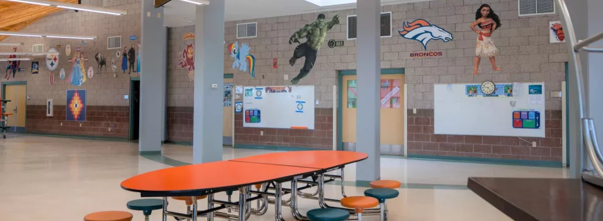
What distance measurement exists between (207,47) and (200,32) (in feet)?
0.98

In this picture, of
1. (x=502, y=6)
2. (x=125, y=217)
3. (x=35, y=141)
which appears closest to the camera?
(x=125, y=217)

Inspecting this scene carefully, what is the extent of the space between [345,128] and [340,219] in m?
7.39

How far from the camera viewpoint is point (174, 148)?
11674mm

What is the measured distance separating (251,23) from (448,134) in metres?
5.78

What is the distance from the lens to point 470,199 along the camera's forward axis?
17.3 ft

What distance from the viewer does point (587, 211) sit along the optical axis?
0.68 metres

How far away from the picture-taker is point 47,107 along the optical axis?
16498 mm

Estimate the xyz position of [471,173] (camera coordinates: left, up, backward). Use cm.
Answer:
(-291, -108, -732)

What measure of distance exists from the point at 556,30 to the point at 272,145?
7.00 meters

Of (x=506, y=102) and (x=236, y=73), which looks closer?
(x=506, y=102)

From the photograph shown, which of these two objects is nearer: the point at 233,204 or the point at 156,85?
the point at 233,204

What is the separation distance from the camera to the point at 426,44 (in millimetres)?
9286

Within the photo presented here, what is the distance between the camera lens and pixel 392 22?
969 cm

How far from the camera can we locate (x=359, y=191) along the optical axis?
5.78 metres

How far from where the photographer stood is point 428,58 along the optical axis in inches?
366

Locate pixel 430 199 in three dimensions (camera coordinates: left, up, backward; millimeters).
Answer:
(-1587, -1088, -5299)

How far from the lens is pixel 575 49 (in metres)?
0.97

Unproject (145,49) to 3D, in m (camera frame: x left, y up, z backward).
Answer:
(3.52, 1.38, -10.24)

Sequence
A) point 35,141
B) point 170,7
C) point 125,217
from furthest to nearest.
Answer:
point 35,141, point 170,7, point 125,217

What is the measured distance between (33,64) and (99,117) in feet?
14.9

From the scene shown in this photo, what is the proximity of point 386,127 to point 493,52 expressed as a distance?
9.31ft

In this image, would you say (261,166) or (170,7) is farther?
(170,7)
